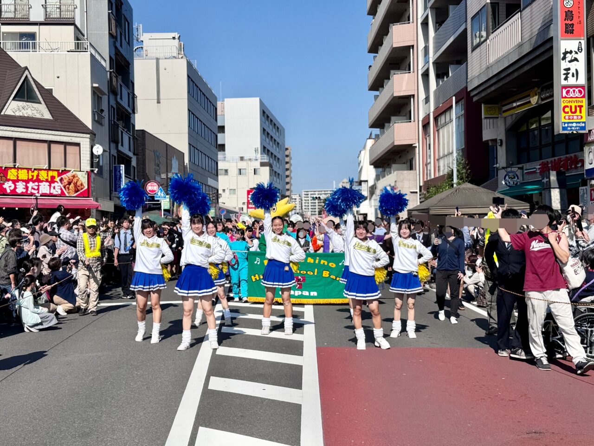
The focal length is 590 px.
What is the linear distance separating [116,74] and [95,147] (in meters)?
10.9

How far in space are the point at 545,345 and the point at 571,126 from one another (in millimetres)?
10536

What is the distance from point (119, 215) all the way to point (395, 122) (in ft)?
61.9

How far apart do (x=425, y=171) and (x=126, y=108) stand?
68.1 ft

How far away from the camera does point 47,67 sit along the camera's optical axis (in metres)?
32.2

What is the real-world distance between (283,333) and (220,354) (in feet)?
5.98

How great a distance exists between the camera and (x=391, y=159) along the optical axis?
46.8 m

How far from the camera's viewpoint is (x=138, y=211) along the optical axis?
407 inches

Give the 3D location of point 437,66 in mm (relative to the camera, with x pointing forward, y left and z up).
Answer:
(33781, -8066, 8943)

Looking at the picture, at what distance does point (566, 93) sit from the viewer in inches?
647

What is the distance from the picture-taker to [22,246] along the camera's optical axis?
456 inches

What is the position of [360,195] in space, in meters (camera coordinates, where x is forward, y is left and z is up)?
(11.23, -1.21, 0.53)

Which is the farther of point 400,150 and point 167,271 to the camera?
point 400,150

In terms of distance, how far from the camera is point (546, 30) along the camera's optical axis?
17.1 metres

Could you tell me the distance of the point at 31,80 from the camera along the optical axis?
2872cm

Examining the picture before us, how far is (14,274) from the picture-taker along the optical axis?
10227 millimetres

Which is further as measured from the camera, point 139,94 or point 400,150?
point 139,94

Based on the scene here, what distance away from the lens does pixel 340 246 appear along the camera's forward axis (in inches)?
590

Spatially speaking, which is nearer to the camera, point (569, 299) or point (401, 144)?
point (569, 299)

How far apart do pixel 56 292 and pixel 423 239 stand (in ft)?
31.7

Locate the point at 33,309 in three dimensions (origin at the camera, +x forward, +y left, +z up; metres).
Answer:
(10.20, 4.56, -1.50)

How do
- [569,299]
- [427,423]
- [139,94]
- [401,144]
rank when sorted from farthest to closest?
1. [139,94]
2. [401,144]
3. [569,299]
4. [427,423]

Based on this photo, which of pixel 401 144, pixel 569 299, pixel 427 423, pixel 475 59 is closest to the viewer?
pixel 427 423
